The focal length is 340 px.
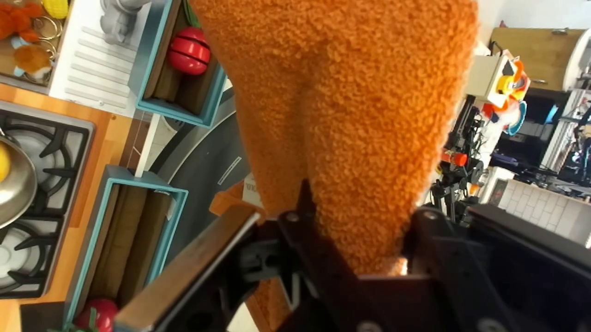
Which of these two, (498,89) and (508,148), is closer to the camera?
(498,89)

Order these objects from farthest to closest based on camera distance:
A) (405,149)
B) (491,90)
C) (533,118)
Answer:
(533,118), (491,90), (405,149)

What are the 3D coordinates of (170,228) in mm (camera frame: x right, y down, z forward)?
(-189, 94, 515)

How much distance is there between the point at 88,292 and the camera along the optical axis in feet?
1.657

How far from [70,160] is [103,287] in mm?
196

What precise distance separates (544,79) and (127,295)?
7.762 feet

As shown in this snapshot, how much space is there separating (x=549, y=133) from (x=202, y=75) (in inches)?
86.82

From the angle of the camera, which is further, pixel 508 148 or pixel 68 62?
pixel 508 148

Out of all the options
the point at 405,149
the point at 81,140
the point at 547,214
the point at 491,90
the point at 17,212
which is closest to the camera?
the point at 405,149

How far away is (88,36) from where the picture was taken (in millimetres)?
490

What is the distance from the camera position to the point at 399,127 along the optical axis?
11.6 cm

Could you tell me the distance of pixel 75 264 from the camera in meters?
0.553

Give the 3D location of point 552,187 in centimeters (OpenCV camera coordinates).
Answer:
(150.2, 12.5, 197.8)

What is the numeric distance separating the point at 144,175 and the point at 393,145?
49.9cm

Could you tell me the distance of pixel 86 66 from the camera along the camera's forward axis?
499 mm

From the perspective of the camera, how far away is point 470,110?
1193 millimetres

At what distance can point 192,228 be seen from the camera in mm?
629

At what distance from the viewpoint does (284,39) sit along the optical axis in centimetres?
12.3

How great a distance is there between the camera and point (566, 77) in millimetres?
1920

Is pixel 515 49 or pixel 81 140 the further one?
pixel 515 49

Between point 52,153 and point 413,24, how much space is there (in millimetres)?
534

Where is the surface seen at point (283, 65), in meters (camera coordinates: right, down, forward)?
(-0.004, -0.038, 0.127)

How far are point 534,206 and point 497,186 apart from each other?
319 millimetres
